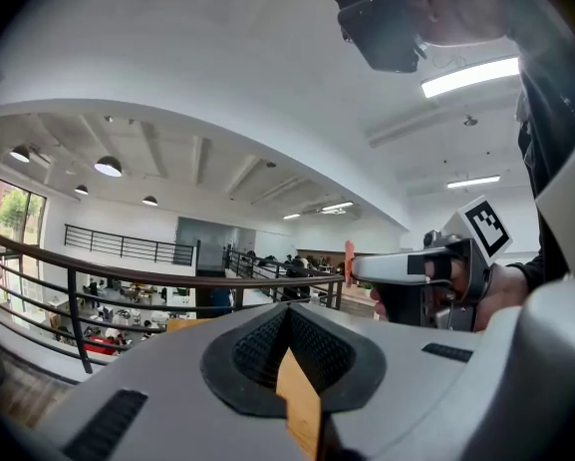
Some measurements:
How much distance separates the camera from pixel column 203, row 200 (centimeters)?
~532.8 cm

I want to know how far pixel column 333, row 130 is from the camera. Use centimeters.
~172.4 cm

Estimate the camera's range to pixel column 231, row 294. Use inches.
~185.5 in

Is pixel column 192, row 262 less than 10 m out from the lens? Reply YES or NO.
YES

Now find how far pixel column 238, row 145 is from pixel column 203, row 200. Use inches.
~200.6 in

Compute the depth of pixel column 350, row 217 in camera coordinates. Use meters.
~5.141 m

